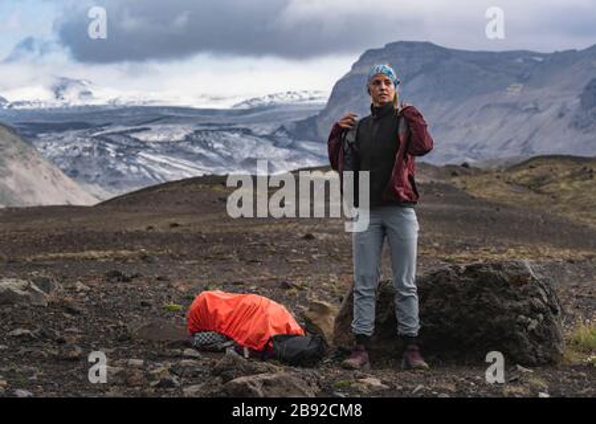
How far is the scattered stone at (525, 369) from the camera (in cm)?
765.4
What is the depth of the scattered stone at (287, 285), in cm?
1436.7
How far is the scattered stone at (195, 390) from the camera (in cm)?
652.0
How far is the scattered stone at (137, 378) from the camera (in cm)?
687.9
